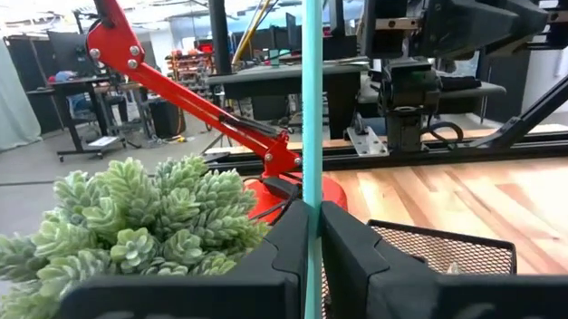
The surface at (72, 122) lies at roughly 3.230m from the camera.
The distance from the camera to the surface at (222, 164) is 0.543m.
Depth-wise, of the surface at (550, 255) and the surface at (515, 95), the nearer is the surface at (550, 255).
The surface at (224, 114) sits 0.348m from the camera.
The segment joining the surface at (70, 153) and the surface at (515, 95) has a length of 4.913m.
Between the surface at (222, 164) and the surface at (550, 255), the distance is 0.461m.
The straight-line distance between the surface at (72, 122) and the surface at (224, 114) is 3.685m.
